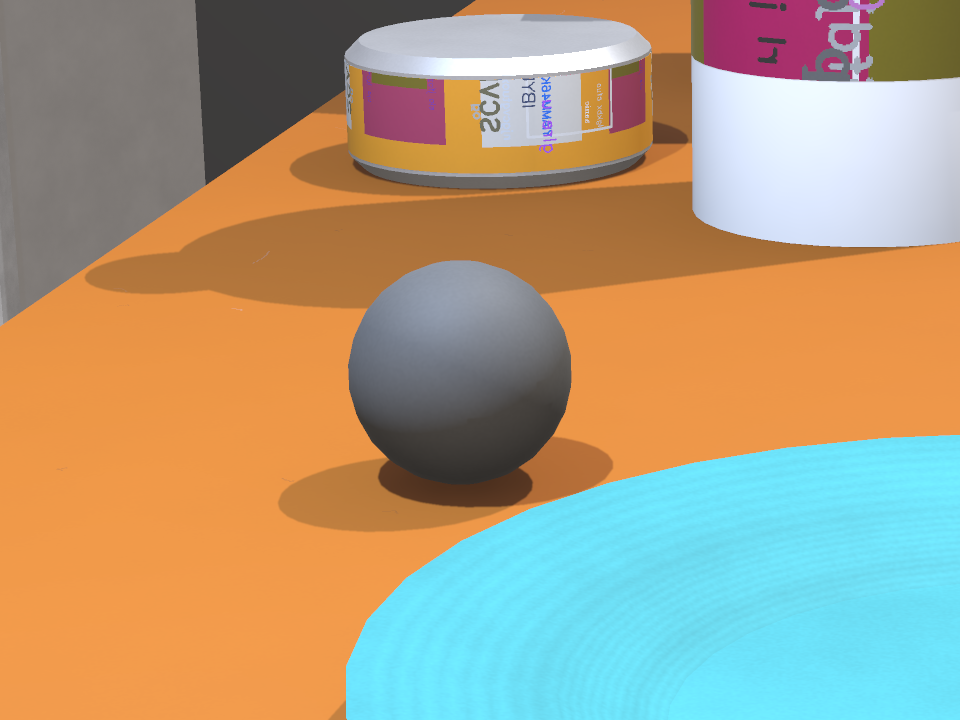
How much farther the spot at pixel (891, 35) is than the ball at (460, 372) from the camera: 17 centimetres.
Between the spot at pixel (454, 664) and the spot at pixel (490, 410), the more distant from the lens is the spot at pixel (490, 410).
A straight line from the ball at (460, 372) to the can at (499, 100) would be 26 centimetres long.
